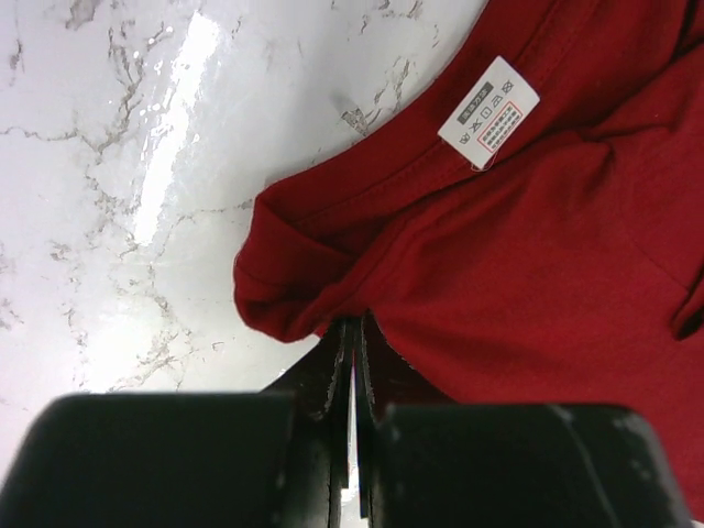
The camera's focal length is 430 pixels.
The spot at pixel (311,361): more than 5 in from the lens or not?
no

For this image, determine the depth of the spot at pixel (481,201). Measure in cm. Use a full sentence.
Measured from the camera, the spot at pixel (481,201) is 14.0 cm away.

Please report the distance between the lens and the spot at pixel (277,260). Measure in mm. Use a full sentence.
The distance from the camera to the spot at pixel (277,260) is 138 mm.

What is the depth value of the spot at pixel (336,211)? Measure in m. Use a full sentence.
The distance between the lens and the spot at pixel (336,211) is 0.135 m.

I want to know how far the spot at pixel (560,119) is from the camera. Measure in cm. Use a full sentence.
In this image, the depth of the spot at pixel (560,119) is roughly 13.4 cm.

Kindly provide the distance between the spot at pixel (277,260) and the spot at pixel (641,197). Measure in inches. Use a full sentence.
The 3D distance between the spot at pixel (277,260) and the spot at pixel (641,197) comes to 5.0 in.

